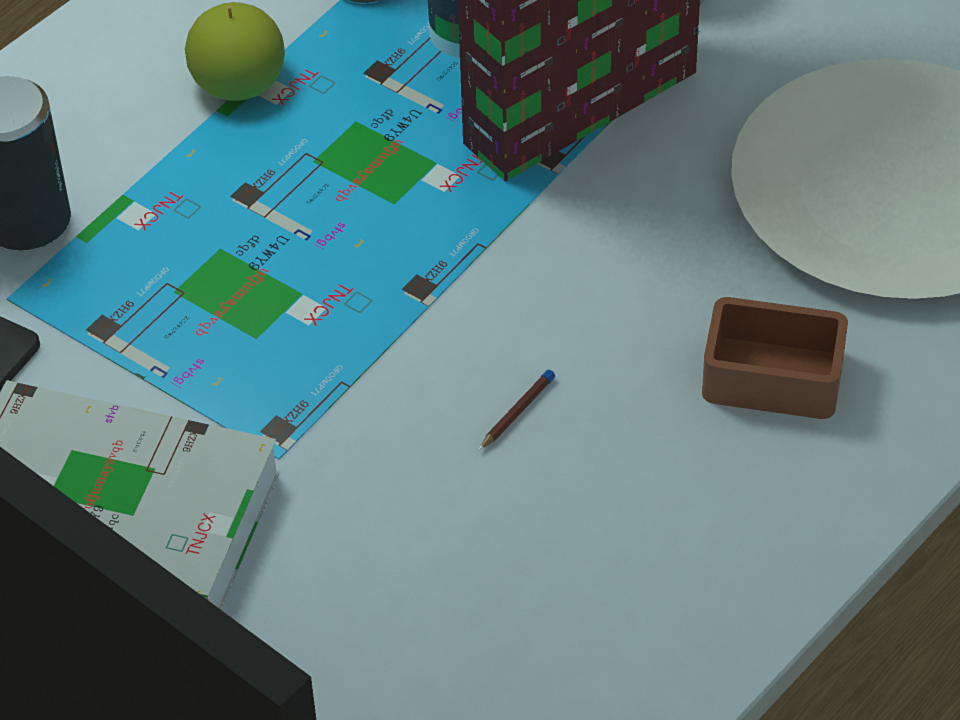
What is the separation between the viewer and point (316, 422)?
1874 millimetres

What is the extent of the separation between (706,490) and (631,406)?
89 millimetres

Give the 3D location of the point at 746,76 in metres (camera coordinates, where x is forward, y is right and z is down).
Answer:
(2.088, 0.207, -0.220)

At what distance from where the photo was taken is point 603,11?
77.27 inches

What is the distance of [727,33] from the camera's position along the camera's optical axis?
83.48 inches

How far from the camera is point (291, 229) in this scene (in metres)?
1.992

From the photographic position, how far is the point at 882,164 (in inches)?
79.45

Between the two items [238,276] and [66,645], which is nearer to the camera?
[66,645]

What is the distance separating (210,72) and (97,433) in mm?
345

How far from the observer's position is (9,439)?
1.824 metres

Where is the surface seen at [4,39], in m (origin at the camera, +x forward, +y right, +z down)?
(3.135, -0.554, -0.373)

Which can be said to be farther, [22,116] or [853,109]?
[853,109]

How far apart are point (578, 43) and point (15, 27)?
4.397 feet

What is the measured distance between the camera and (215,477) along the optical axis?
5.904 ft

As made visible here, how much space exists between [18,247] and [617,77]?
464 mm

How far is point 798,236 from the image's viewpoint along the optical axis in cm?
196.2

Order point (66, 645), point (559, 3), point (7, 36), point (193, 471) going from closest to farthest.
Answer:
point (66, 645)
point (193, 471)
point (559, 3)
point (7, 36)
